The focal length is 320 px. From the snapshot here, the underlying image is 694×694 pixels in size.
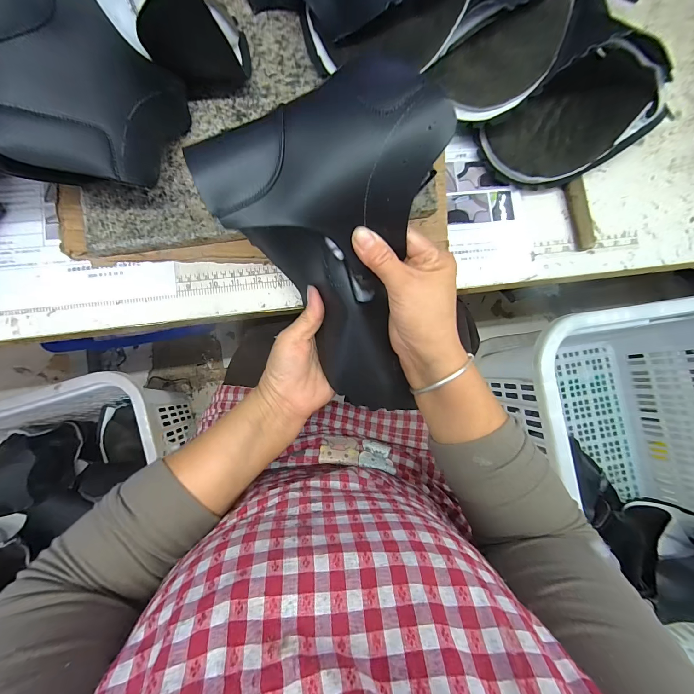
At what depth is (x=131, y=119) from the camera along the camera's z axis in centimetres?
29.3

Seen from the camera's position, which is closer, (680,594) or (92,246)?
(92,246)

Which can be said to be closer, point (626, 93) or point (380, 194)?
point (380, 194)

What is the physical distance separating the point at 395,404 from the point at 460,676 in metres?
0.202

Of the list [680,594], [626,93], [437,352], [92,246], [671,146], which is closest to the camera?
[437,352]

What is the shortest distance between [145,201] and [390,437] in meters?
0.412

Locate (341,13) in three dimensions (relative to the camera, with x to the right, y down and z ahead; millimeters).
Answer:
(-6, -351, 335)

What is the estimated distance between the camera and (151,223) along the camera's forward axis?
0.349 meters

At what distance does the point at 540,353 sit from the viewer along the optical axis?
49.9 cm

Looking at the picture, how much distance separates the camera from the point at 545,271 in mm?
417

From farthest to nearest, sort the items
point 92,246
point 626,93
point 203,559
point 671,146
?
point 671,146 > point 626,93 > point 92,246 > point 203,559

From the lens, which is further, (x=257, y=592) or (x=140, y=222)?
(x=140, y=222)

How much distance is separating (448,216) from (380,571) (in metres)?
0.391

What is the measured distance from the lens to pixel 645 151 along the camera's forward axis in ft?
1.468

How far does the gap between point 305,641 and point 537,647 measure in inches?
4.67

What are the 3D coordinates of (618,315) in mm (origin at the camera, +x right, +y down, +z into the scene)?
(453, -53, 530)

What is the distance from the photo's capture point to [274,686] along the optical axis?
0.145 metres

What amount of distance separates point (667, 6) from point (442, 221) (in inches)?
19.57

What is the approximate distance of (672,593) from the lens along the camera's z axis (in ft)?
2.457

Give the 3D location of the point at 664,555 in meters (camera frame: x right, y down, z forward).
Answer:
(0.799, 0.525, 0.800)

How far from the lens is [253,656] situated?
6.05 inches

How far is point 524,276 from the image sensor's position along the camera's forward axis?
0.412 meters

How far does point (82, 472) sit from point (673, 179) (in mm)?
1388
